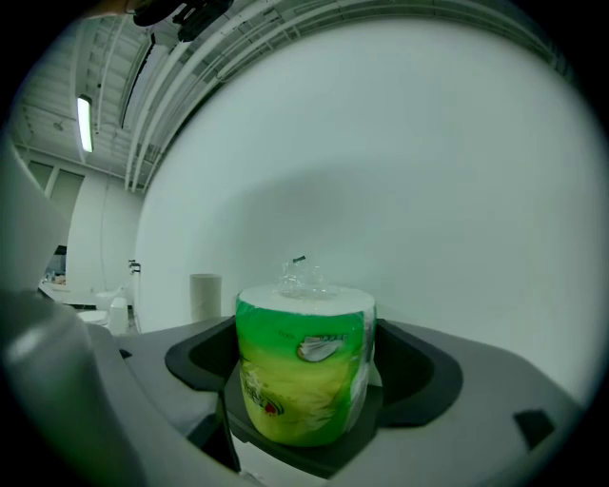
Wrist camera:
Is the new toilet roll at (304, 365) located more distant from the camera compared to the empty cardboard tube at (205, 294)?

No

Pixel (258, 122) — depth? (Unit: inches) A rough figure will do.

9 inches

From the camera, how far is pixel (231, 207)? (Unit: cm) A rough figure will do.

22 centimetres

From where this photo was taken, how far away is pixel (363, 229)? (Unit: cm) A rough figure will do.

13 centimetres

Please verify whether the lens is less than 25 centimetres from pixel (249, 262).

Yes

